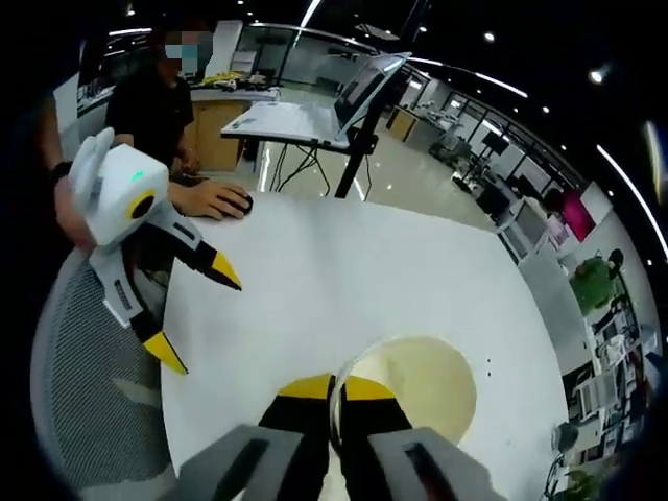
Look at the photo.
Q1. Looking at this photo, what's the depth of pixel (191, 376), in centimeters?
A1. 21.8 cm

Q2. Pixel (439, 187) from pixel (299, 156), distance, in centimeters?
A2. 226.5 cm

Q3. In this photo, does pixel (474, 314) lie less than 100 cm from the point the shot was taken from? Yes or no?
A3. yes

